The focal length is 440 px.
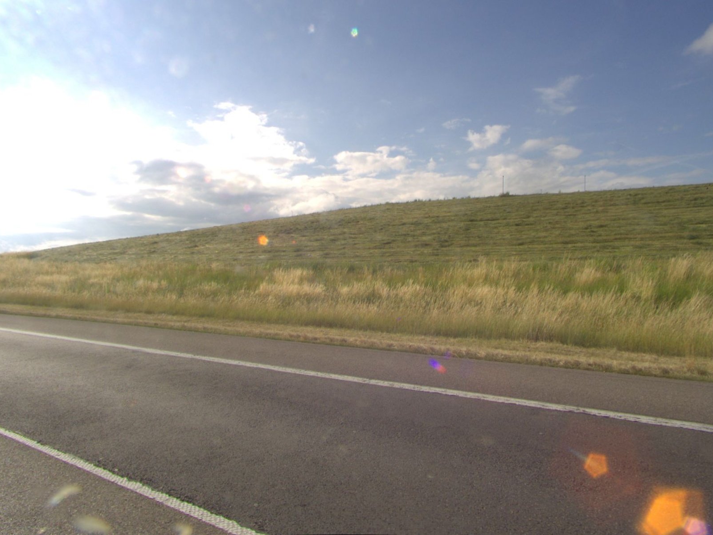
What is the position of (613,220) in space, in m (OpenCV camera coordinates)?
(22.90, -4.00, 39.86)

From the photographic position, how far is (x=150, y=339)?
1089 cm

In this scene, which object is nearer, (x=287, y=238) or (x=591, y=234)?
(x=591, y=234)

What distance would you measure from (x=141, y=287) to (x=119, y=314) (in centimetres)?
1090

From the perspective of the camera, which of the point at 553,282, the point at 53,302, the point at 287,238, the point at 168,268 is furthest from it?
the point at 287,238

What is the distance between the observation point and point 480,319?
1246 centimetres

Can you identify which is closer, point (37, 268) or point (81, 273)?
point (81, 273)

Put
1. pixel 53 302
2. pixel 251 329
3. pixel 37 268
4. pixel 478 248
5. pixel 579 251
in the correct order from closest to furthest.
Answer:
pixel 251 329, pixel 53 302, pixel 579 251, pixel 478 248, pixel 37 268

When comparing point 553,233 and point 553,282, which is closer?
point 553,282

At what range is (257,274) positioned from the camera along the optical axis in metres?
29.8

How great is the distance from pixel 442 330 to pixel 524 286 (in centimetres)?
826

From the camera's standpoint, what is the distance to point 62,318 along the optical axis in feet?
54.2

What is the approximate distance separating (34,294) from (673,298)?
31.8m

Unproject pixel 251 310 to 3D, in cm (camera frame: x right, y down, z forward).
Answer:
(-396, 153, 1623)

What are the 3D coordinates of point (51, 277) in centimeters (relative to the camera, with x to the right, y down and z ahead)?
(-2575, 84, 3609)

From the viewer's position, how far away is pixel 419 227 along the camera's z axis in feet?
168

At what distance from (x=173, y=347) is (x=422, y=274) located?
17775 mm

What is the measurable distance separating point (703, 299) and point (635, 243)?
50.5 feet

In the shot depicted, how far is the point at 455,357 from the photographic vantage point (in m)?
8.85

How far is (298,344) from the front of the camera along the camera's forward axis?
10402 mm

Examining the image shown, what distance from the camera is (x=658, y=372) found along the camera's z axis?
731cm

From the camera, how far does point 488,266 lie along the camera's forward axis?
77.9 feet

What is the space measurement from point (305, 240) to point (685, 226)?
112 ft
